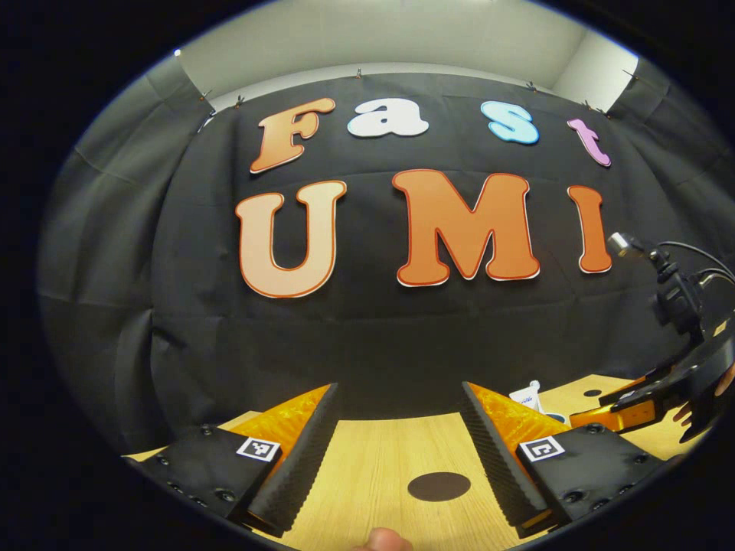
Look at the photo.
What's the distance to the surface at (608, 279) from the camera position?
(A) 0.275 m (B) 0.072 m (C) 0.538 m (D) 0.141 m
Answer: (C)
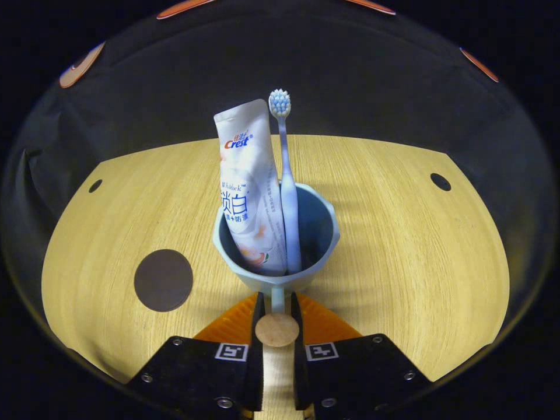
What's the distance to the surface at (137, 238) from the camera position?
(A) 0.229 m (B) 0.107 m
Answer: (A)
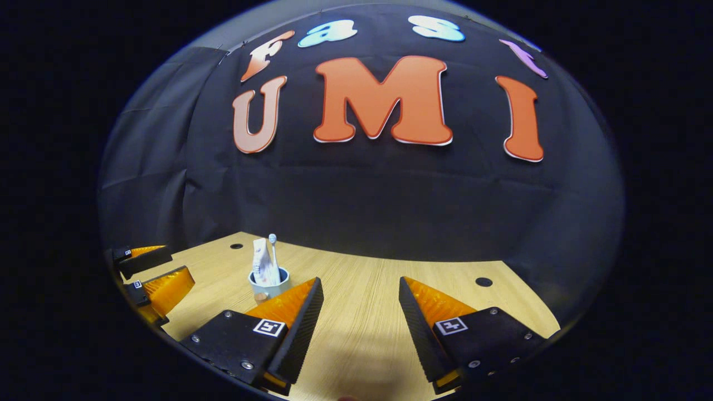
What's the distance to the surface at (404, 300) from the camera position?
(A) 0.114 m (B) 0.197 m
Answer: (A)
